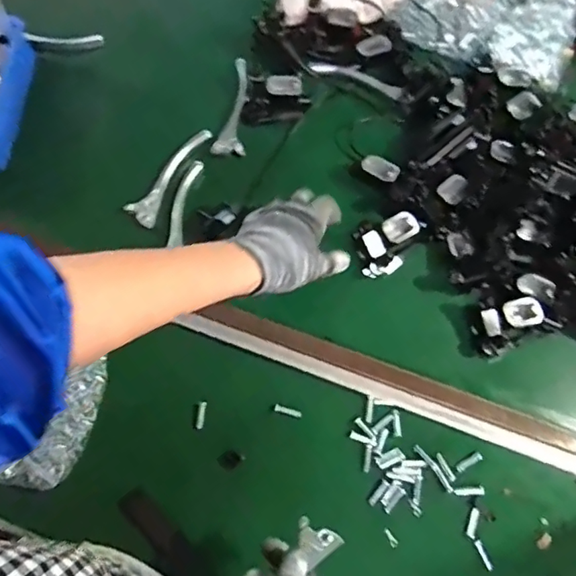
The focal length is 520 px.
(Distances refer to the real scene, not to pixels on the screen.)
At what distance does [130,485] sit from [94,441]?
61 millimetres

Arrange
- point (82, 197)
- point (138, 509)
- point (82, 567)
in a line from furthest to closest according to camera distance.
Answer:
point (82, 197) → point (138, 509) → point (82, 567)

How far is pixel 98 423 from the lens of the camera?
1.822 ft

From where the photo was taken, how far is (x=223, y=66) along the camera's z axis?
71.0 cm

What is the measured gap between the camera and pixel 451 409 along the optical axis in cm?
55.3

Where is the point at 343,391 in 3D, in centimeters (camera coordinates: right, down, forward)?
(6.0, 11.2, 56.6)

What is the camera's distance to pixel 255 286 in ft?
1.375

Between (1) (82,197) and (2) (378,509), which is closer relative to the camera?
(2) (378,509)

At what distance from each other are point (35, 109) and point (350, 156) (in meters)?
0.428

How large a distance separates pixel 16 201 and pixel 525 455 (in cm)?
67.2

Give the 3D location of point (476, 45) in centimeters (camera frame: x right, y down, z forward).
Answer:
(24.7, -31.7, 68.1)

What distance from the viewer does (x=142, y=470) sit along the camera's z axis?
538 mm

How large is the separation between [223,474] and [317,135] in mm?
418

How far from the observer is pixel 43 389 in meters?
0.286

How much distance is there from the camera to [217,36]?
0.723 m

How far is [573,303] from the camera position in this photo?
59.7 centimetres

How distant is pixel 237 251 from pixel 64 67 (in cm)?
48.7

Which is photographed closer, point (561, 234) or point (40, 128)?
point (561, 234)

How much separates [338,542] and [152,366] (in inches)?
10.48

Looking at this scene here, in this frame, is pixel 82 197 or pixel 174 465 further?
pixel 82 197

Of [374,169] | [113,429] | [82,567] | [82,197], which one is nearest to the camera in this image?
[82,567]

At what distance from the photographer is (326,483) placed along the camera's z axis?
54.4 cm

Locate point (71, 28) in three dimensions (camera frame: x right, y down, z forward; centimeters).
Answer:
(-29.9, -35.9, 72.1)
